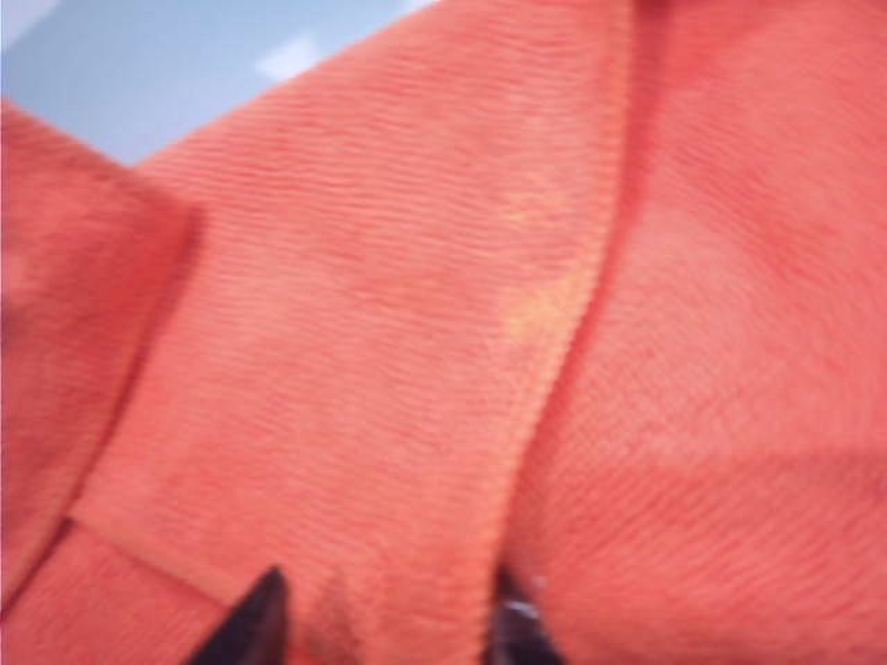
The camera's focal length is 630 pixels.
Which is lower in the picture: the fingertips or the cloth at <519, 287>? the fingertips
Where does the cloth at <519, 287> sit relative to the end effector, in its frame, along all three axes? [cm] right: 2.0; up: 2.8; forward: 4.1
